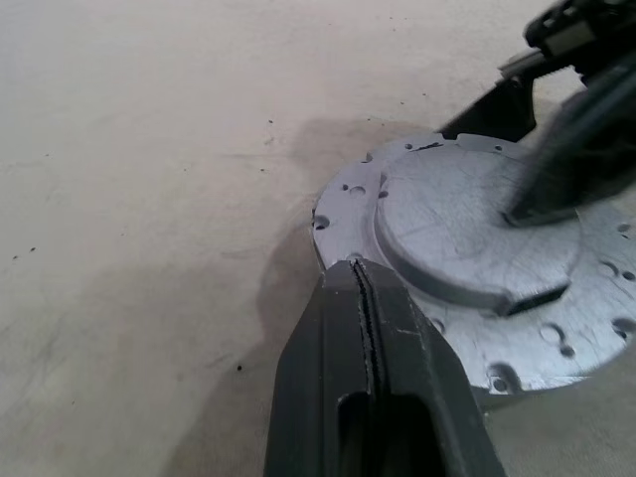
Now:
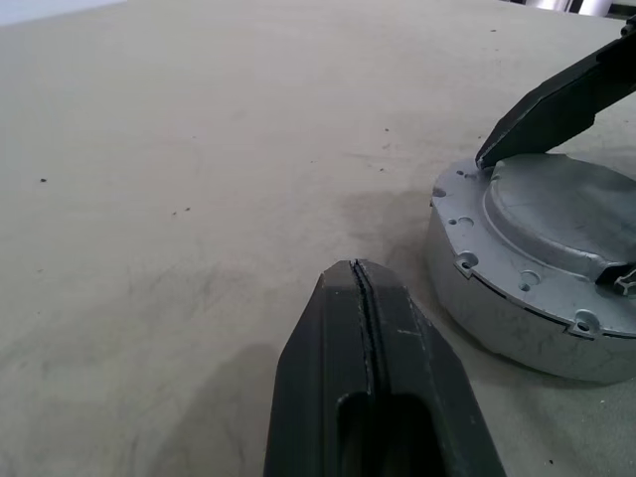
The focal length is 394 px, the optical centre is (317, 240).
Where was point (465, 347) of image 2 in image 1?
hidden
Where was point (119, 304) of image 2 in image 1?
out of view
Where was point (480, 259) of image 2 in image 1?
hidden
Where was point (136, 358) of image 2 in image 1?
out of view
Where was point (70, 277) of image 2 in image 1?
out of view
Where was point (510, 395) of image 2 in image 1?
hidden
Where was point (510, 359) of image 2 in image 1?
hidden
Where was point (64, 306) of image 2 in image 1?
out of view
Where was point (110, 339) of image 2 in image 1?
out of view
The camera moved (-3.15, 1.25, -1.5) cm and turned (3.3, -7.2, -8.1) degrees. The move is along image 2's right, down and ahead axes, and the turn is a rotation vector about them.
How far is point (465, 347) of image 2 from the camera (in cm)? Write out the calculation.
In image 1: hidden, so can't triangulate
Estimated depth ~ 12.1 cm
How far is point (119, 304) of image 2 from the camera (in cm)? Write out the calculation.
In image 1: out of view, so can't triangulate
Estimated depth ~ 13.6 cm
